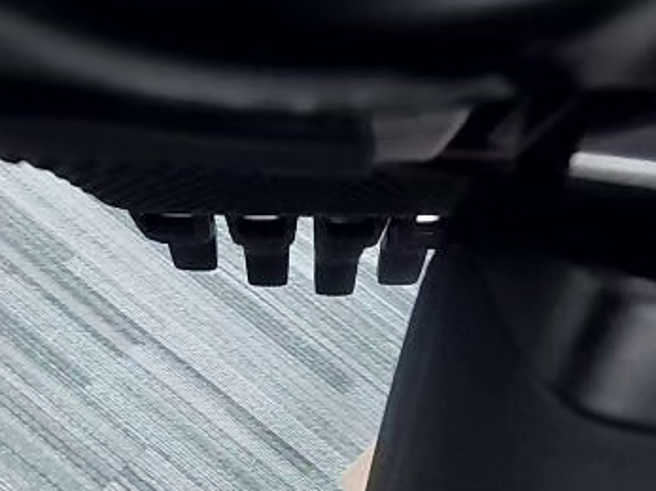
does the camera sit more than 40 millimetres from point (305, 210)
yes

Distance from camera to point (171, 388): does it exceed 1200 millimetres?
no

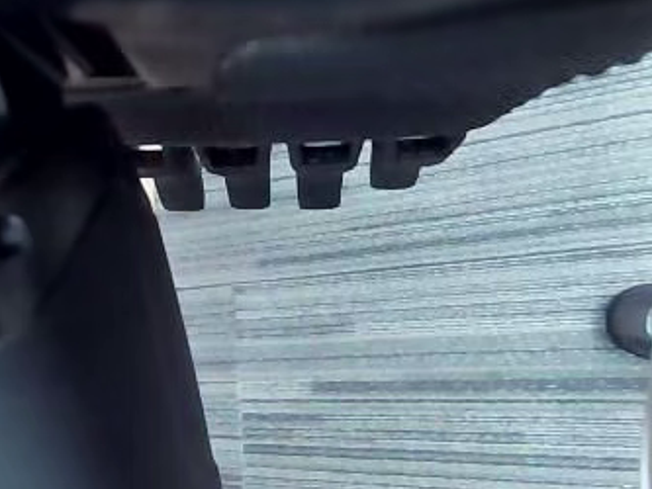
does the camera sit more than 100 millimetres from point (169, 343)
no

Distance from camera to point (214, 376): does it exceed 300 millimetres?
yes

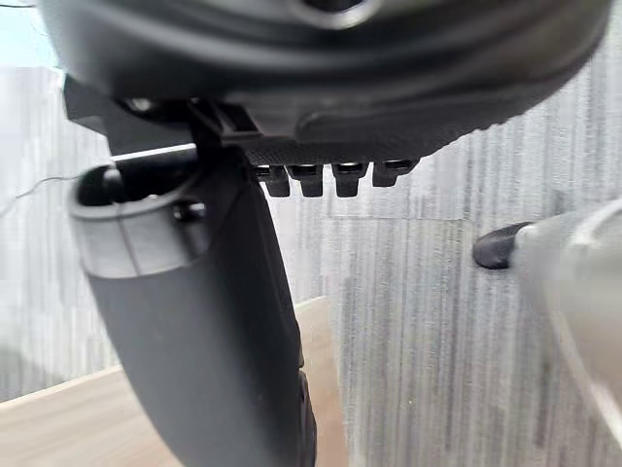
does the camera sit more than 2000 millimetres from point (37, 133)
no

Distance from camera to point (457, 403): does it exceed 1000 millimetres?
no

